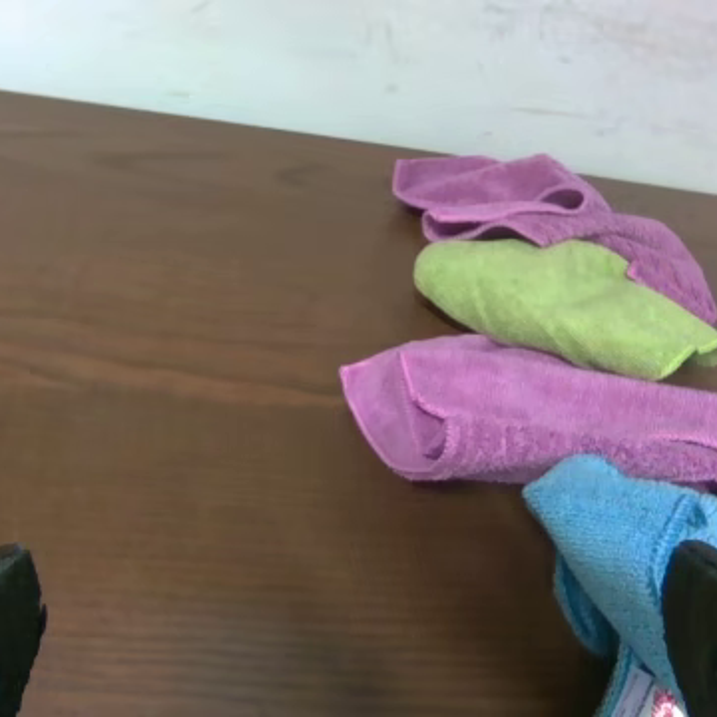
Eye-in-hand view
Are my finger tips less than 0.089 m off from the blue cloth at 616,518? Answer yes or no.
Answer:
no
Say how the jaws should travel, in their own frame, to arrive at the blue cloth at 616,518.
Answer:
right 0.092 m, down 0.070 m, forward 0.105 m
